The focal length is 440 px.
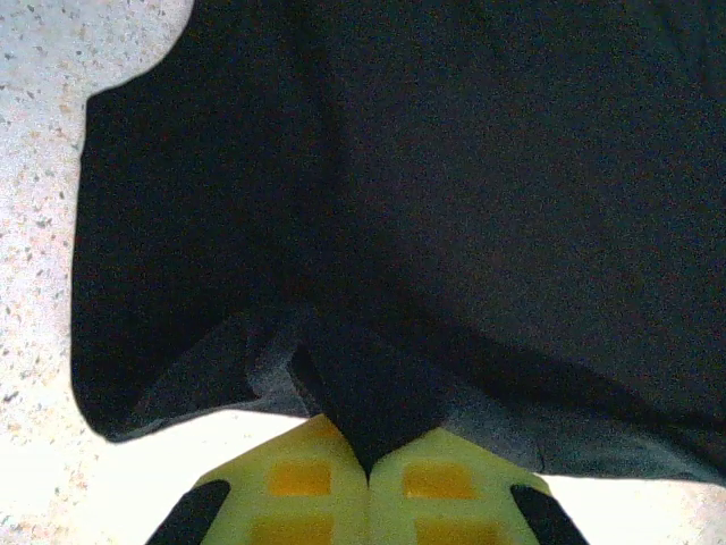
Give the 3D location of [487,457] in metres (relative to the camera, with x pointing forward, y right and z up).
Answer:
(0.070, 0.020, -0.029)

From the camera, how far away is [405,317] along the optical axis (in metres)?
0.26

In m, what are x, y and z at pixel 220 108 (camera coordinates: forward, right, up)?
(0.225, -0.073, 0.083)

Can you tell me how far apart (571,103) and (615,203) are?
0.08 meters

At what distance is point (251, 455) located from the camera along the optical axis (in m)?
0.07

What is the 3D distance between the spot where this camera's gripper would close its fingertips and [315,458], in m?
0.02

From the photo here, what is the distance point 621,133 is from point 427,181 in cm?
17.6

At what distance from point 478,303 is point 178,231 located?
0.591 feet

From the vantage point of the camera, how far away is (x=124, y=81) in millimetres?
209

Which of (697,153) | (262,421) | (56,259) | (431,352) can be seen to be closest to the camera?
(56,259)

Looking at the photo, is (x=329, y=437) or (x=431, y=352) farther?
(x=431, y=352)

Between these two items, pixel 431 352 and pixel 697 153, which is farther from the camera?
pixel 697 153

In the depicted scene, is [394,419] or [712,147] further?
[712,147]

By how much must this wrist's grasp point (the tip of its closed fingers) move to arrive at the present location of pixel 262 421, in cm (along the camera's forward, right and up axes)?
(14.4, -5.5, -4.6)

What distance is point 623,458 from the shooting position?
32.5cm

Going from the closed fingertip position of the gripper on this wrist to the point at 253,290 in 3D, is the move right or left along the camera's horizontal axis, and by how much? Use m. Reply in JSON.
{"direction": "left", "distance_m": 0.059}

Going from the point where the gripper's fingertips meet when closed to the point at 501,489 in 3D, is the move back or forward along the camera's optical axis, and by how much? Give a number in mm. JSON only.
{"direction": "back", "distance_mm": 32}

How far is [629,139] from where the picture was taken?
1.095ft

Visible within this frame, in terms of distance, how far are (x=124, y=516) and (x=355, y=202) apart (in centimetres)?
19.7

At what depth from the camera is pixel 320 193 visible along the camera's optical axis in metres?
0.24

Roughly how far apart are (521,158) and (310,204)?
14.9cm

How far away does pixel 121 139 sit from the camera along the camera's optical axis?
0.21 meters

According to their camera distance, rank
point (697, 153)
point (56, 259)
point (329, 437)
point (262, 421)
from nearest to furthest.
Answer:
point (329, 437)
point (56, 259)
point (262, 421)
point (697, 153)

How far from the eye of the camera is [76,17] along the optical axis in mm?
201

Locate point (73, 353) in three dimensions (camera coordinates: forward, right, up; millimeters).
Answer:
(202, -134, -38)

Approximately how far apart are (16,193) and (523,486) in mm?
230

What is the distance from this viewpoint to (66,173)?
0.20 meters
